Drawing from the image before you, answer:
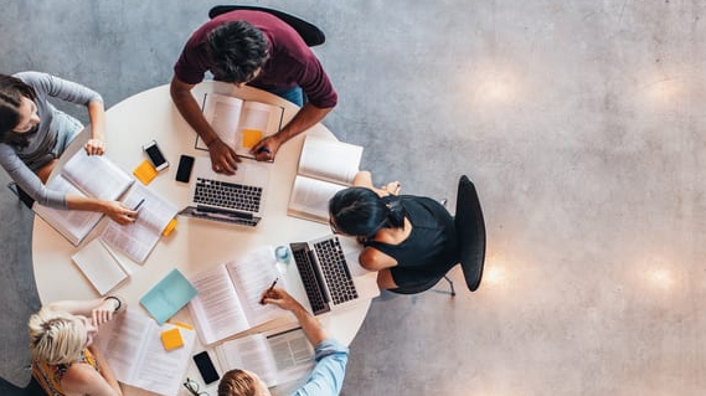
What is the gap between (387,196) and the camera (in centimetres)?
237

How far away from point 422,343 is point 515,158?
114 cm

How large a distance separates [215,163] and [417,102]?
4.59 ft

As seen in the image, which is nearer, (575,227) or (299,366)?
(299,366)

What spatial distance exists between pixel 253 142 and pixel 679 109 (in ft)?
8.16

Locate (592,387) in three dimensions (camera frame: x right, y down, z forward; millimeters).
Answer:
(1299, 1031, 3317)

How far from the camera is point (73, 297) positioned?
7.78 ft

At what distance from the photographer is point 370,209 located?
213cm

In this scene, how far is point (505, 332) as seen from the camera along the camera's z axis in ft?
10.9

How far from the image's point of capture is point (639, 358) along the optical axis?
3.35 m

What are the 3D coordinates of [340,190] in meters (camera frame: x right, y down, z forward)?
(-0.05, -0.03, 2.39)

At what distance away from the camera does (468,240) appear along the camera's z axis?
7.90 feet

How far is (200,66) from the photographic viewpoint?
2.32m

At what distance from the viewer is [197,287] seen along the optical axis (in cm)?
239

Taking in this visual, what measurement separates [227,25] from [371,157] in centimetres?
148

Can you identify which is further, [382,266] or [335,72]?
[335,72]

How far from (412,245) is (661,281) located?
1811 millimetres

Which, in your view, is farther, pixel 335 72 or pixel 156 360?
pixel 335 72

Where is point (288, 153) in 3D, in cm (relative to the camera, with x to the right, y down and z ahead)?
(-26, -18, 248)

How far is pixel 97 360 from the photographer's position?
90.9 inches

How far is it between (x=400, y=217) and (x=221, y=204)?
28.7 inches
